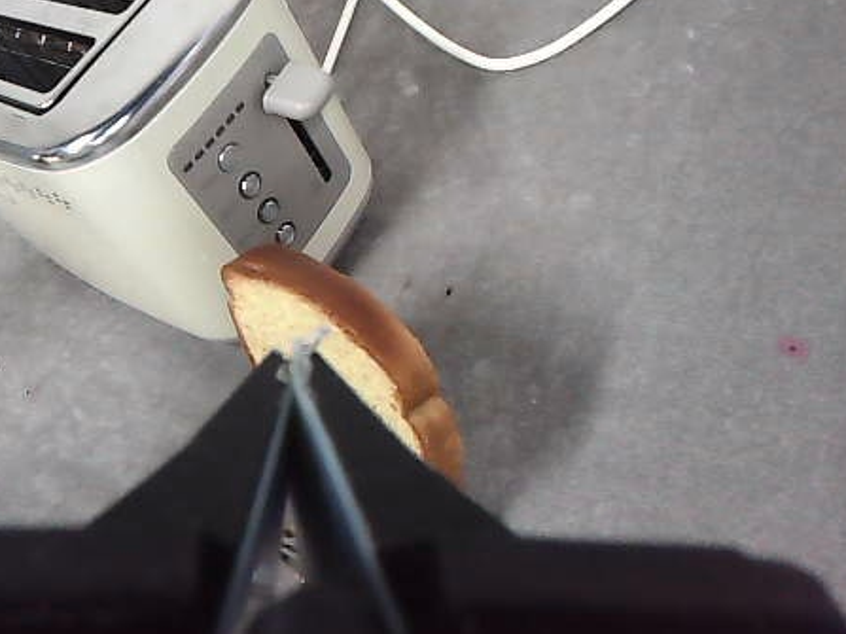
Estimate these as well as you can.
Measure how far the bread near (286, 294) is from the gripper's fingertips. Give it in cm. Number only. 18.7
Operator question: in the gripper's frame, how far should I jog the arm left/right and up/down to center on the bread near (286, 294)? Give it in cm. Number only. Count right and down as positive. (-0.8, 7.6)
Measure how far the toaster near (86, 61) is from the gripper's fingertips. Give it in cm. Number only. 28.2
